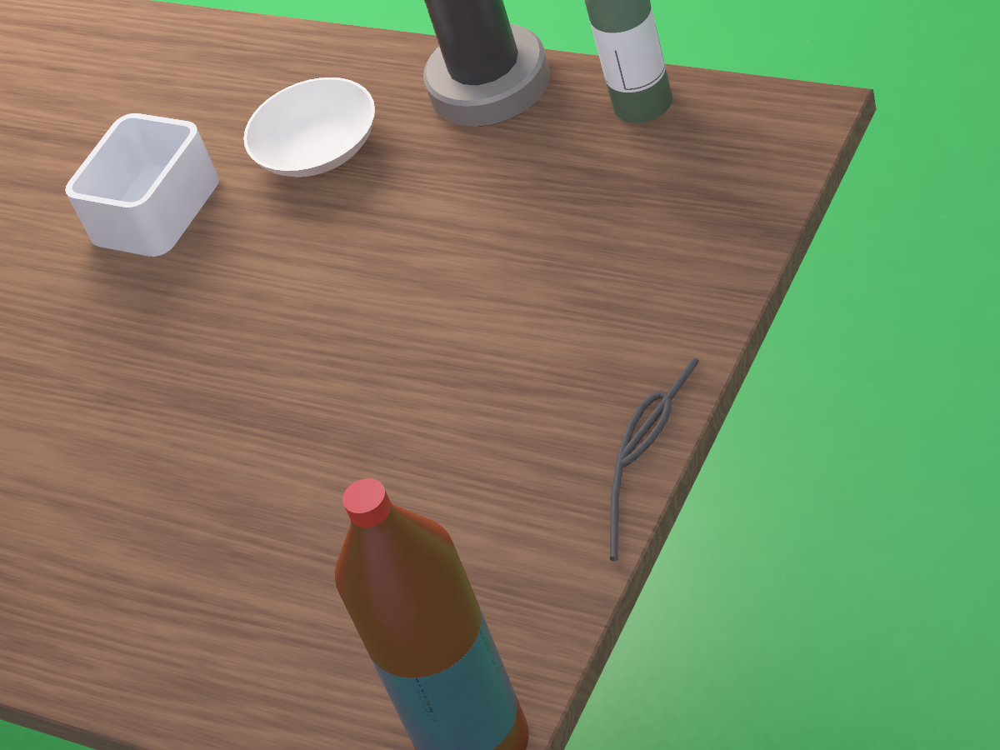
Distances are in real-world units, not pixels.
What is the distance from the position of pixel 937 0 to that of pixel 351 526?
6.211 ft

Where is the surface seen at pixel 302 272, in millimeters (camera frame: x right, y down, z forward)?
(-191, -99, 2118)

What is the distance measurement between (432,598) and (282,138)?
85.3 cm

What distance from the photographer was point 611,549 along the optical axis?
1.797 meters

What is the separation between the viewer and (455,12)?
2.122 m

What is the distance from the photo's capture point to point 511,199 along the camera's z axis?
211.8 centimetres

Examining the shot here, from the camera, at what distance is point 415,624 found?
1.526m

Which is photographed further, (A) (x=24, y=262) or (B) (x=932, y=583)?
(B) (x=932, y=583)

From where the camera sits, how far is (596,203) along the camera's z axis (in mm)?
2085

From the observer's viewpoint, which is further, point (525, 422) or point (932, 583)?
point (932, 583)

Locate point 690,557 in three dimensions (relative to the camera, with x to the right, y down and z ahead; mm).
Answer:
(224, 215, 2578)

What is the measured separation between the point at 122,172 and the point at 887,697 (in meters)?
0.996

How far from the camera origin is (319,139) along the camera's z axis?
7.350 feet

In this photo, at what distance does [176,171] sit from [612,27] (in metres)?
0.458

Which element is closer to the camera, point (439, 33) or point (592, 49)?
point (439, 33)

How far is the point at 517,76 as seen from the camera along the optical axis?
218.4cm

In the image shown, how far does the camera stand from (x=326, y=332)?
2056mm
